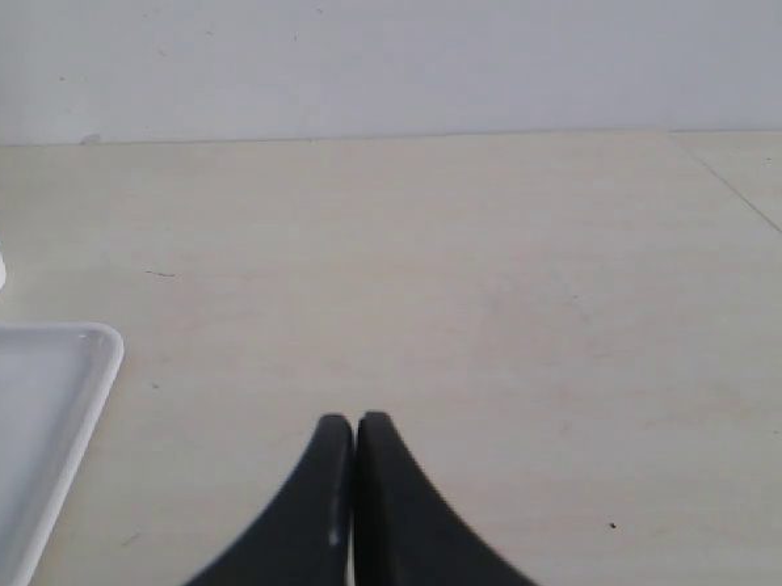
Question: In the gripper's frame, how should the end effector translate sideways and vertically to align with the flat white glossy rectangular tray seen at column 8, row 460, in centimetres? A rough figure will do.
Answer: The alignment correction needed for the flat white glossy rectangular tray seen at column 8, row 460 in the gripper frame is 17 centimetres to the left and 12 centimetres down.

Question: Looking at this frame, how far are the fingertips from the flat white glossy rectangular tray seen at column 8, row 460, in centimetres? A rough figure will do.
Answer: Around 27 centimetres to the flat white glossy rectangular tray seen at column 8, row 460.

